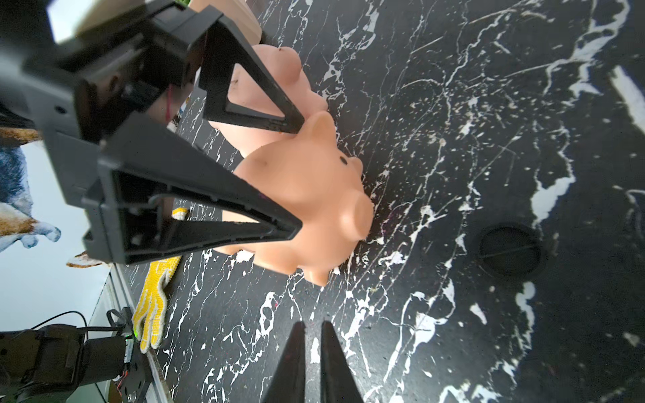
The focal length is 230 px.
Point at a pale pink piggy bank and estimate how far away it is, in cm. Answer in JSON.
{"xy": [299, 170], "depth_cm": 13.6}
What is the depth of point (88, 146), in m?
0.073
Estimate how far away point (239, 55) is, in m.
0.141
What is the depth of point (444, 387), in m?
0.145
